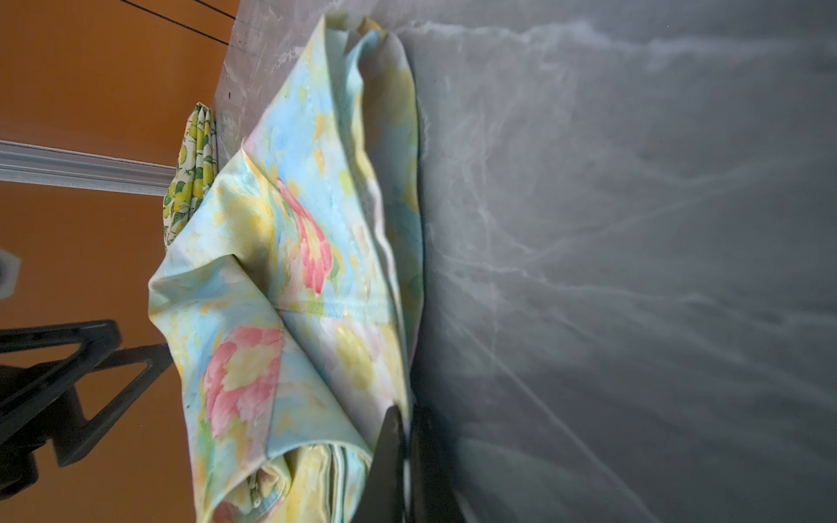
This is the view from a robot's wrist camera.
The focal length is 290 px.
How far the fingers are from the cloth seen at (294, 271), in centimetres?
approximately 8.3 cm
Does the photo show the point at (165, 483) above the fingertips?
no
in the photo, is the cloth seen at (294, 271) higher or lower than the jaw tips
higher
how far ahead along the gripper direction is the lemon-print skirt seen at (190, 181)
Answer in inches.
approximately 11.2 in
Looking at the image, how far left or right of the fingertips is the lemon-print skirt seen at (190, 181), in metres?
left 0.252 m
